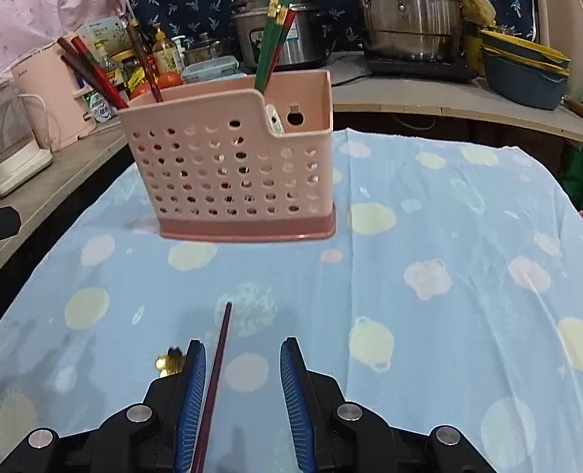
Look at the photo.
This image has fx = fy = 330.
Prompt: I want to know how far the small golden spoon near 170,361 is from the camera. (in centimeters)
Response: It's roughly 21.1 cm from the lens.

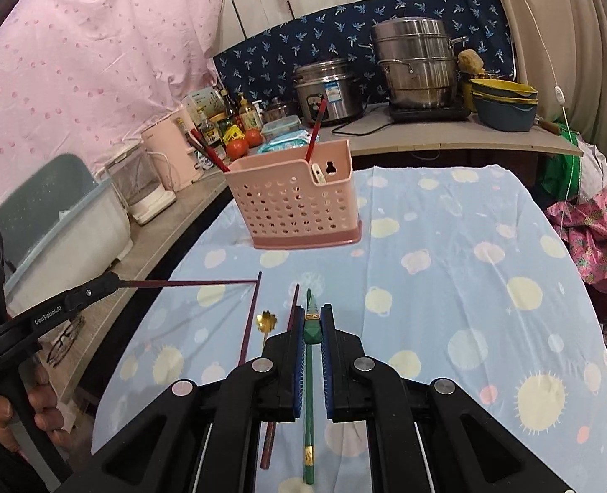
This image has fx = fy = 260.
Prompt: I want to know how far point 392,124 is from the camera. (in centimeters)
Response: It's roughly 76.7 cm from the lens.

